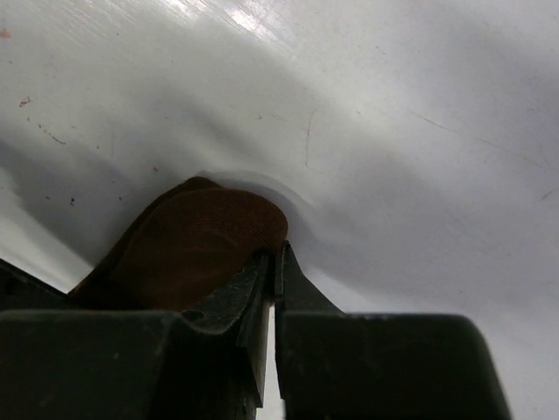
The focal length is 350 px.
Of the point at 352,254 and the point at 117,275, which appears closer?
the point at 352,254

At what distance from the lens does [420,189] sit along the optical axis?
117mm

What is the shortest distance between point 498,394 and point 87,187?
0.182m

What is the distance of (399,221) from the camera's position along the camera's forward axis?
128mm

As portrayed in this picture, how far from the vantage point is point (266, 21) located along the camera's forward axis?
100 mm

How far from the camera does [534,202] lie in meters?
0.108

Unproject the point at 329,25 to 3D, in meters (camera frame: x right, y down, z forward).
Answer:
(0.014, -0.052, 0.096)

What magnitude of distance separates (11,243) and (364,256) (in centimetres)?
22.4

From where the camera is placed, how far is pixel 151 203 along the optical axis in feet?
0.530

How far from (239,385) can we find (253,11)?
0.322 feet

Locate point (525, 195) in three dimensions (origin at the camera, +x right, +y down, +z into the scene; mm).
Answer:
(79, -4, 107)

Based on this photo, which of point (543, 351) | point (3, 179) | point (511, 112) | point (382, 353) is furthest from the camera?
point (3, 179)

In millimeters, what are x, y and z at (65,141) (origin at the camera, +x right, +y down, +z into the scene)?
(-96, -31, 155)

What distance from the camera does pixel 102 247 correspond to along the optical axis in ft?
0.644

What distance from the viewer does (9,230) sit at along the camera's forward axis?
21.6cm

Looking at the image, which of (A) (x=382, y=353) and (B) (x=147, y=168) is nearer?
(A) (x=382, y=353)

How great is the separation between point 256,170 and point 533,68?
0.091m

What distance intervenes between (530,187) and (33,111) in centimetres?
19.4

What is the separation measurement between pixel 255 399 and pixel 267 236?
0.059m

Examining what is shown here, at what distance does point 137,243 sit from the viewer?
0.579ft

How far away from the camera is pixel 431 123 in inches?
4.06

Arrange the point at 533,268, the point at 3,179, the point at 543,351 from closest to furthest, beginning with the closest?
the point at 533,268, the point at 543,351, the point at 3,179

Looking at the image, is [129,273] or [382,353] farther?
[129,273]
